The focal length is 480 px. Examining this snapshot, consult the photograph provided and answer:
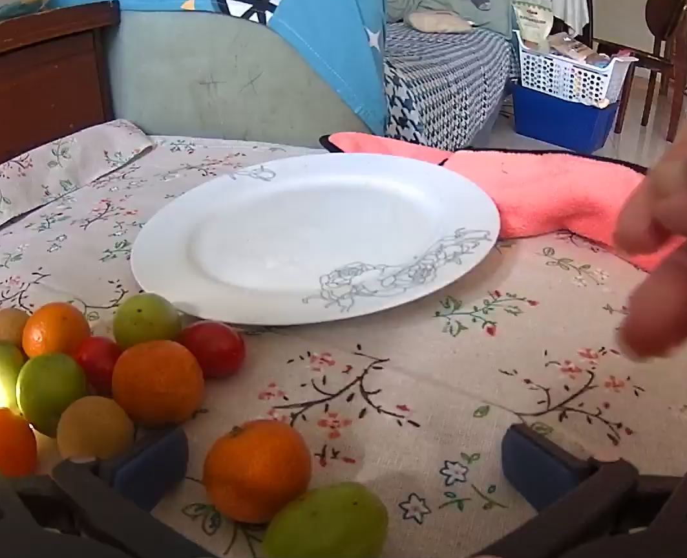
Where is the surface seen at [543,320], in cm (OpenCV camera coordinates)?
(9.5, 1.8, 21.4)

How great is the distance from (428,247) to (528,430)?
13.7 cm

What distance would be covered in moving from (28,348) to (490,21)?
1900 millimetres

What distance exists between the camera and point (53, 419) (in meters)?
0.141

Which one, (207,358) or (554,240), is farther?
(554,240)

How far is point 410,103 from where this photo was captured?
1.659ft

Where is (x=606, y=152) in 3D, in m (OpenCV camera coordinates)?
(1.005, -0.502, 1.611)

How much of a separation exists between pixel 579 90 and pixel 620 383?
5.368ft

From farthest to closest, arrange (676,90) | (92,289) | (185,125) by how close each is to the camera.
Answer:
(676,90)
(185,125)
(92,289)

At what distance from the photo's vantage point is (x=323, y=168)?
1.128 ft

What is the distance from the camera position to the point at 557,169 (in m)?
0.273

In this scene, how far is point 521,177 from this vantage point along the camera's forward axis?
0.286m

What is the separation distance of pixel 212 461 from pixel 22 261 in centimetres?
23.6

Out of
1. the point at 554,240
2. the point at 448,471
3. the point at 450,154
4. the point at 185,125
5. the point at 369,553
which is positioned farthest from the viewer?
the point at 185,125

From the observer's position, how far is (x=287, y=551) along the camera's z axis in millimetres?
99

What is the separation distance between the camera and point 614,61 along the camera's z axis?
1319 millimetres

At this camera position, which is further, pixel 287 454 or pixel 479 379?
pixel 479 379

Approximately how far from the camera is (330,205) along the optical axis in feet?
1.004

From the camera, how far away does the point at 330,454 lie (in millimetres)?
150

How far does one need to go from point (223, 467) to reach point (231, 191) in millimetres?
233

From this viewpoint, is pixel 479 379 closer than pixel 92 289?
Yes

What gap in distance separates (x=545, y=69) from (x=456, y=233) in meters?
1.615

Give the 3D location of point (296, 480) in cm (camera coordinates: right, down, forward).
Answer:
(-1.3, 5.4, 12.1)
